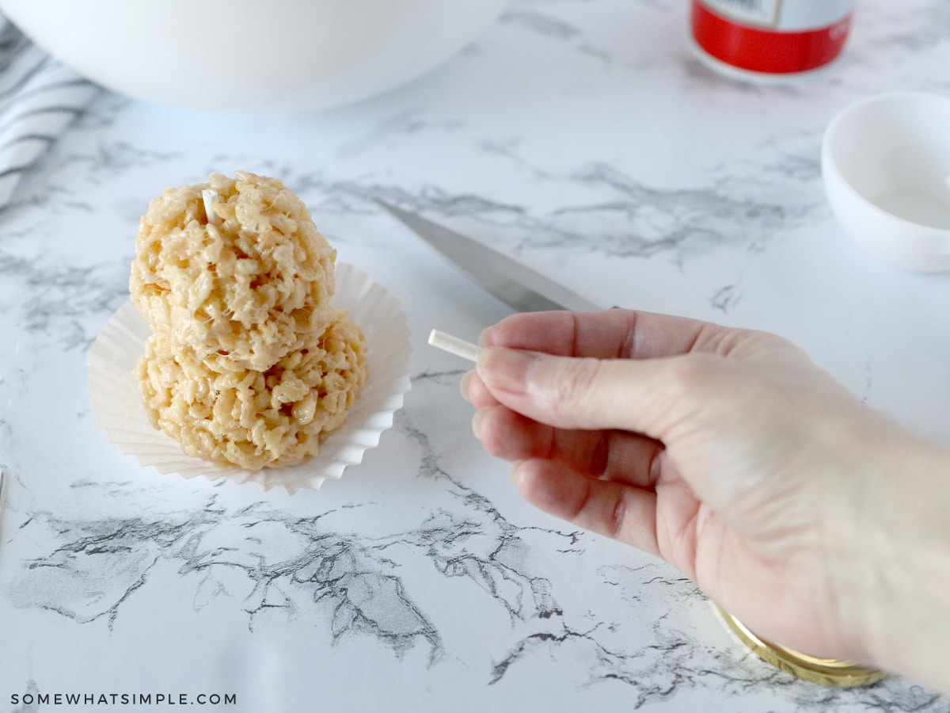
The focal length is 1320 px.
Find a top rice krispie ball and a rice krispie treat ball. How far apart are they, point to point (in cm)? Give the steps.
Top rice krispie ball: pixel (233, 270), depth ~ 35.4 cm
Rice krispie treat ball: pixel (255, 399), depth ~ 38.0 cm
Offset in the image plane ~ 3.5 cm
Depth offset = 38.0 - 35.4 = 2.6 cm
Total distance = sqrt(offset in the image plane**2 + depth offset**2) = sqrt(3.5**2 + 2.6**2) = 4.4 cm
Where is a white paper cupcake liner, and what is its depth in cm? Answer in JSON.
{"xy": [336, 445], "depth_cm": 39.8}
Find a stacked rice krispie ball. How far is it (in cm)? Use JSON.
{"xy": [243, 322], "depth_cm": 35.9}
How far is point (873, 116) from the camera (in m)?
0.46
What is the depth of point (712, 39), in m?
0.52
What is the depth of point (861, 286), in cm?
44.4
